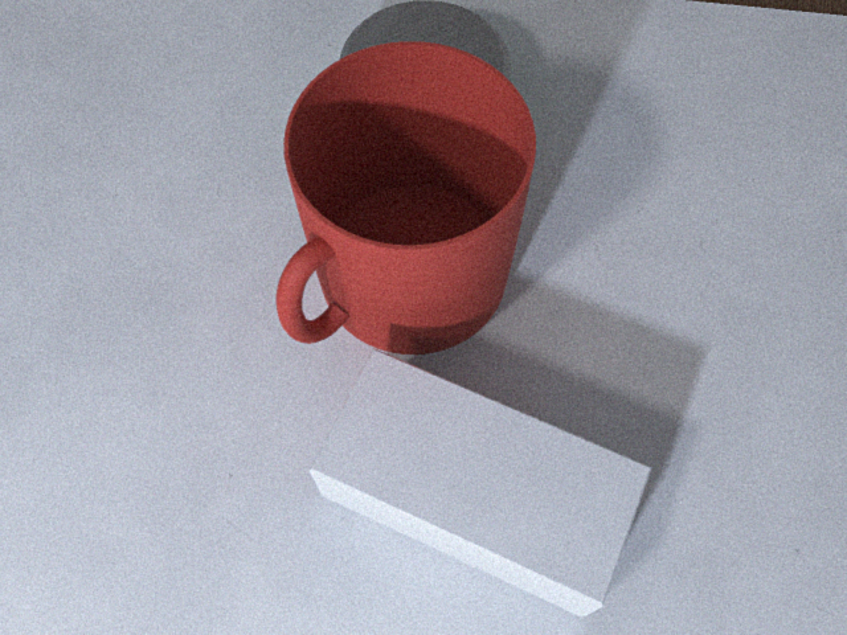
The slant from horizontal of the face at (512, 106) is 89 degrees.
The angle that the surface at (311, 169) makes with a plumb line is 1 degree.
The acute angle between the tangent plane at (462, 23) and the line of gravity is 90 degrees.
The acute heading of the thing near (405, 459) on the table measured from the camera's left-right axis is 25 degrees.
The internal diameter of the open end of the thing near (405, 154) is 9.0 cm.
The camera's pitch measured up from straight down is 24 degrees.
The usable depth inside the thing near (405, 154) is 9.7 cm.
